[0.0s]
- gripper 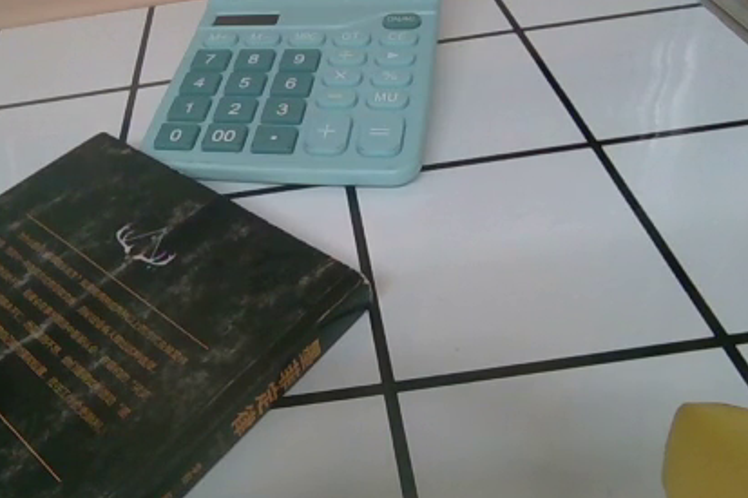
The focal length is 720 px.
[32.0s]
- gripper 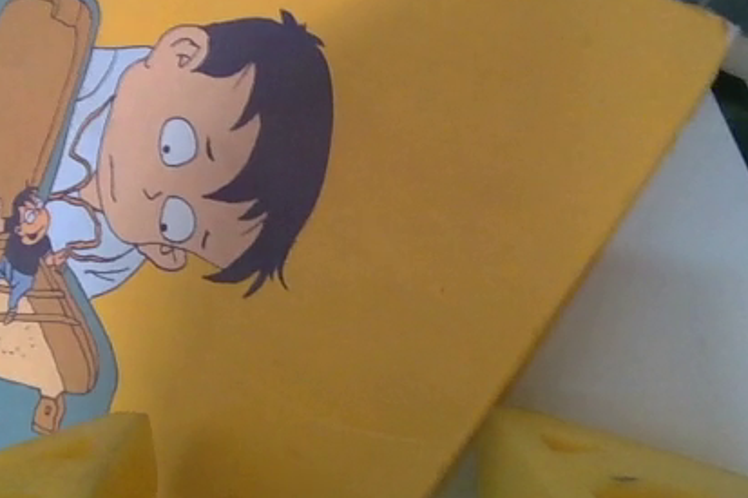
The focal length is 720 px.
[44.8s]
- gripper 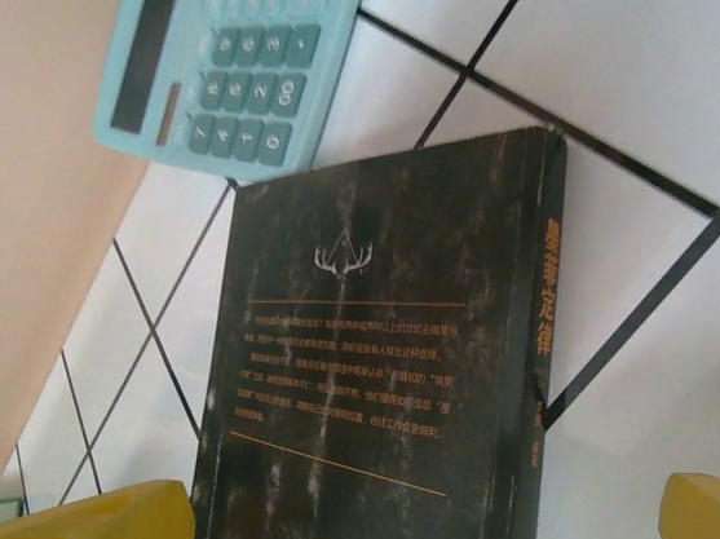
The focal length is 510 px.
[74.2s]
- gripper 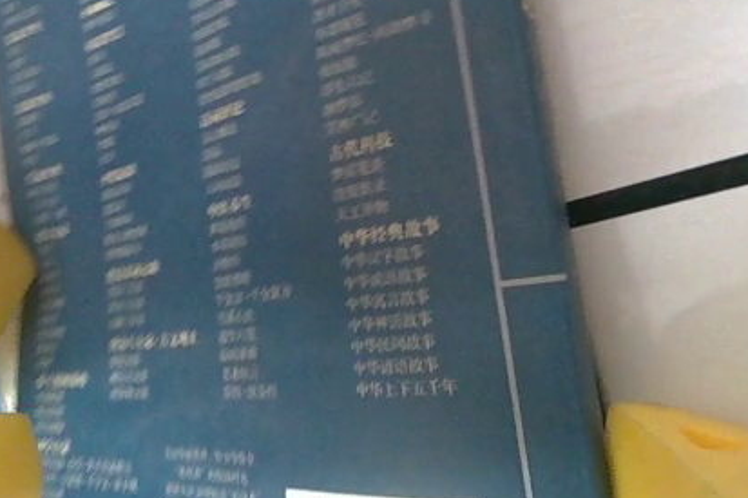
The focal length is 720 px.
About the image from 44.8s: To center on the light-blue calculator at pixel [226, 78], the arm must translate left.
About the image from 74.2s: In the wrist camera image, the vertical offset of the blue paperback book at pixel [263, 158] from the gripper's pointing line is 21mm up.
